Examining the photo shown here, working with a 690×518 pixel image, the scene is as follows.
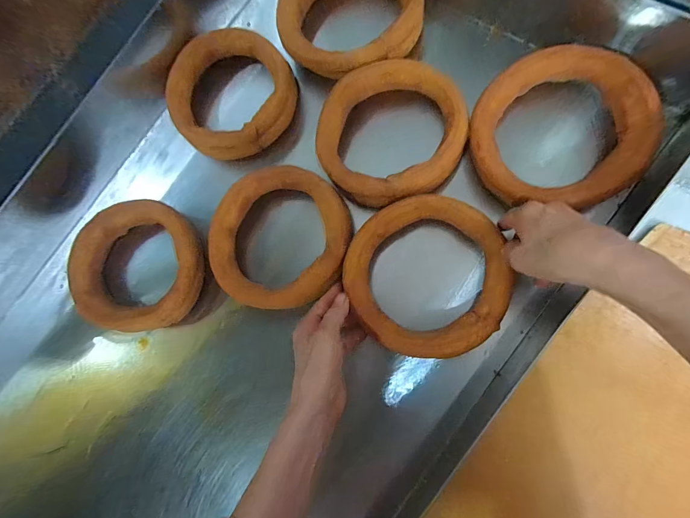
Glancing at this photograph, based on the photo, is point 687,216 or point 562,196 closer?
point 562,196

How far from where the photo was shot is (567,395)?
443mm

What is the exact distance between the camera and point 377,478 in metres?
0.43

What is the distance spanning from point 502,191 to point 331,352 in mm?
262

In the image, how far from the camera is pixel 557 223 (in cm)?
28.1

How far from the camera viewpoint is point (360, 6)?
0.54 m

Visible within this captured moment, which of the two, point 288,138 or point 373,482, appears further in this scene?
point 288,138

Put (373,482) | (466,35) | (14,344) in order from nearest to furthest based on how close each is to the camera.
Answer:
(373,482)
(466,35)
(14,344)

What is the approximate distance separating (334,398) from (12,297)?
58.5 cm

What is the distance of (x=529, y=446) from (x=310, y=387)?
1.057 feet

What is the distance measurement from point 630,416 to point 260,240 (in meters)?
0.53

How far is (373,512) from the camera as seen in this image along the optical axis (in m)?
0.42

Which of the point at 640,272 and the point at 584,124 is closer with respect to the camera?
the point at 640,272

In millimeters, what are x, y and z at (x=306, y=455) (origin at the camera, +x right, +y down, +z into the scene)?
(-32, 166, 296)

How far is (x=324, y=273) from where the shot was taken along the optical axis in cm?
41.7

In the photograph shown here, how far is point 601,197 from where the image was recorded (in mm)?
369

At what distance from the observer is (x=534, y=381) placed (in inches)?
17.78

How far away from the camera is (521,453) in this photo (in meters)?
0.44

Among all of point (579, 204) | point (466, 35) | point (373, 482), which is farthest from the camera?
point (466, 35)

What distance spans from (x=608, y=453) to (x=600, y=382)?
0.08 m

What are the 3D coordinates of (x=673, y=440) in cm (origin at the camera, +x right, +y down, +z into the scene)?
(40.1, 22.1, 42.8)

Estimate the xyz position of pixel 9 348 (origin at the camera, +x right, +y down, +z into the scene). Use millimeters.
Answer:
(-658, 176, 688)

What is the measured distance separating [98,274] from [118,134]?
0.21 m
